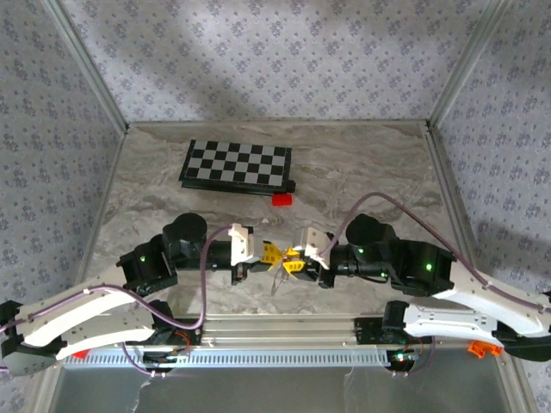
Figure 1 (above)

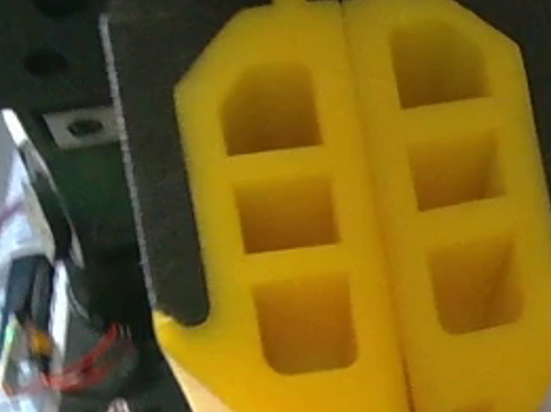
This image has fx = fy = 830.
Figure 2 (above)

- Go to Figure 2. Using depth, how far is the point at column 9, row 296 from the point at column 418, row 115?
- 0.481 m
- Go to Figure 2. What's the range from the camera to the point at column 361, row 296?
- 0.087 m
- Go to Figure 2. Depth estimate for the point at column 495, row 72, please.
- 0.093 m
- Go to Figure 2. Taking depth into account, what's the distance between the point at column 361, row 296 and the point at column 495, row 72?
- 0.030 m
